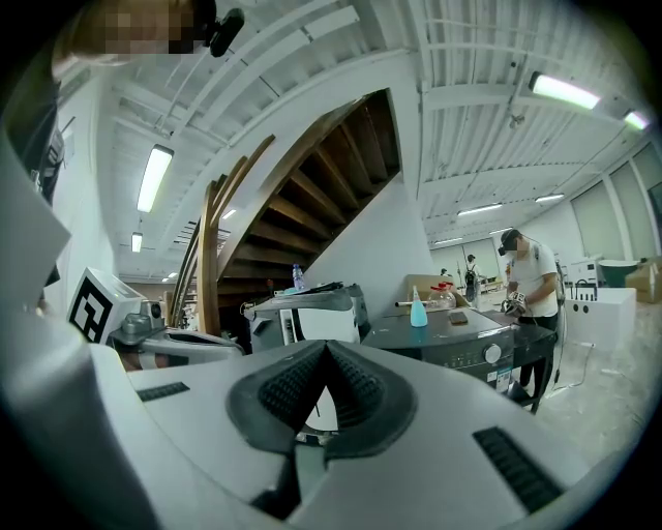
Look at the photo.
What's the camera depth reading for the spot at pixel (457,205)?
about 3.04 m

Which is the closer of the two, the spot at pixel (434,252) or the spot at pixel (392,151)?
the spot at pixel (392,151)

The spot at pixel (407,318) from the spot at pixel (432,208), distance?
about 3.49 m

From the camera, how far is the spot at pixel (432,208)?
about 3.23 m

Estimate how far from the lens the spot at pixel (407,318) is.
about 0.88 m

